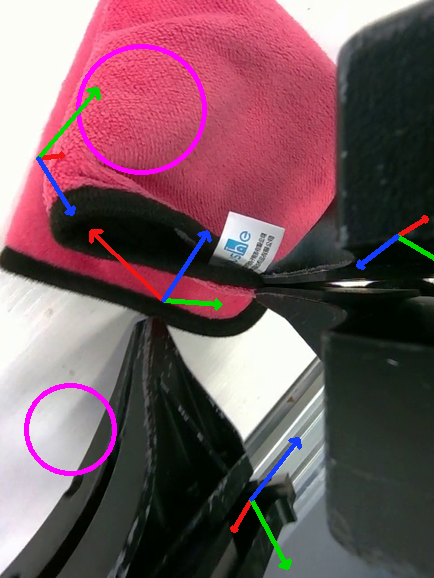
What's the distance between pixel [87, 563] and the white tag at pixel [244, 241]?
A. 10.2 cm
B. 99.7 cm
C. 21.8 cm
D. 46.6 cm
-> A
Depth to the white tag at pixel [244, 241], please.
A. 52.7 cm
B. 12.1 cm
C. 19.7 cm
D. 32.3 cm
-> B
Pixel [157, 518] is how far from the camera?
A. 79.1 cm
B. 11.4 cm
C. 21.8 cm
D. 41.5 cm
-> B
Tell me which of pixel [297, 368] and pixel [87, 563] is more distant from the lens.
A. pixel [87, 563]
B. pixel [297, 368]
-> B
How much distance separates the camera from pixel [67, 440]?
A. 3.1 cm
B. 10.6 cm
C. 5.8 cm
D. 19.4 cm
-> D
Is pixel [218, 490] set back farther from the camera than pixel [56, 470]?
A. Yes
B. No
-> B
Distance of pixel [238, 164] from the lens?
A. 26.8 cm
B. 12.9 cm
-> B
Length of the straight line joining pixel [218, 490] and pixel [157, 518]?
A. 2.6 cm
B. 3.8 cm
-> A
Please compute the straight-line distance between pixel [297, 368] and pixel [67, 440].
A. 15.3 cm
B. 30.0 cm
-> A
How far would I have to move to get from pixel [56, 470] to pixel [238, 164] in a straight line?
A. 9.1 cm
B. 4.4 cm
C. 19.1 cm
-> C
